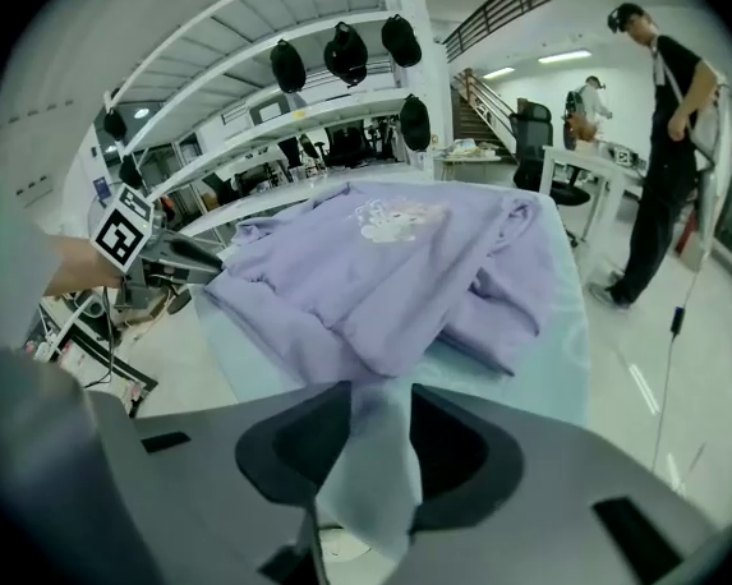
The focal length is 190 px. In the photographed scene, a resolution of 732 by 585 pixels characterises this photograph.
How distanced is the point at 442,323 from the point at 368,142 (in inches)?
98.72

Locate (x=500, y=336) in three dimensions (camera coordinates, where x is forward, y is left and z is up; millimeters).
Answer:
(117, -95, -32)

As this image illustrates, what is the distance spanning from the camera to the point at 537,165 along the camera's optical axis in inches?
36.45

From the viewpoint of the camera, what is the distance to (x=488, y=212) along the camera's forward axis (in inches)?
9.91

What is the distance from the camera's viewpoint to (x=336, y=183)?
0.993 metres

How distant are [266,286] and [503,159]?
448.3cm

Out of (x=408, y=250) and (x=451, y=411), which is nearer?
(x=451, y=411)

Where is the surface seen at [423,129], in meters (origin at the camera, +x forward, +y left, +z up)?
(0.691, -0.246, 0.736)

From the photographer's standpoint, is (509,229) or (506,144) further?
(506,144)

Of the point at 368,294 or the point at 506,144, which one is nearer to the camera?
the point at 368,294

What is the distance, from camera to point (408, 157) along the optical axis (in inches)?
48.85

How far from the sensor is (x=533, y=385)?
0.089 meters

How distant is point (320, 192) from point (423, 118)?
2.089ft

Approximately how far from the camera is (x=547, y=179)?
2.724ft

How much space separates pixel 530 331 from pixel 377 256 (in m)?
0.181

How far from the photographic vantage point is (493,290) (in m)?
0.150

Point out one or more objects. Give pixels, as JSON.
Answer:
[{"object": "cloth", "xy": [364, 353]}]

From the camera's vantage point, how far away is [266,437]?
5.3cm
